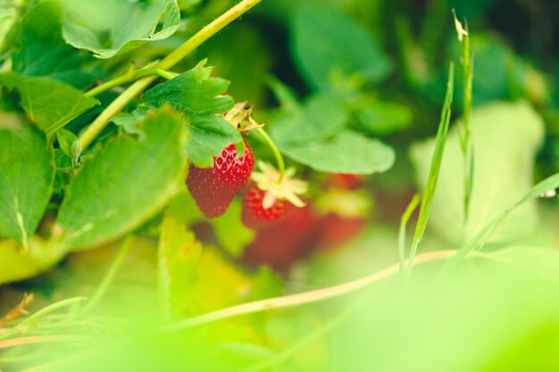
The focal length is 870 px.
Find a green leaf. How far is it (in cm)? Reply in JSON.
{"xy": [123, 183], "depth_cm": 25.1}
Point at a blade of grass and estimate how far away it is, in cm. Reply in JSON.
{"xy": [434, 169], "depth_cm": 29.6}
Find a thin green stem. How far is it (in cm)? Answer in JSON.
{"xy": [304, 296], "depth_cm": 33.8}
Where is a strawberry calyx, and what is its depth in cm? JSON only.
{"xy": [279, 186], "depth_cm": 35.1}
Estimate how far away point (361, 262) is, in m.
0.452
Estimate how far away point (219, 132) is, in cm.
28.1
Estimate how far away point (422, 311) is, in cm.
28.5
